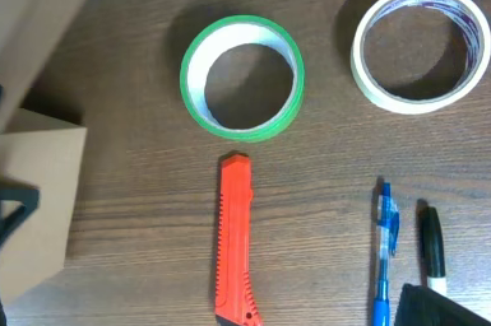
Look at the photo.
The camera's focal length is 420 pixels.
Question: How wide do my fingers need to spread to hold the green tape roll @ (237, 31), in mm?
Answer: 88 mm

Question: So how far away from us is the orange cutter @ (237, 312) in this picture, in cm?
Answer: 33.2 cm

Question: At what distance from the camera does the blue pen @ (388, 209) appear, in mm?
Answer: 312 mm

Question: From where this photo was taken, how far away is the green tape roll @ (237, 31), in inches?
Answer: 12.3 in

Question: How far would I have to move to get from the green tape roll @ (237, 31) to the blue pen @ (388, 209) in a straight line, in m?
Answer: 0.176 m

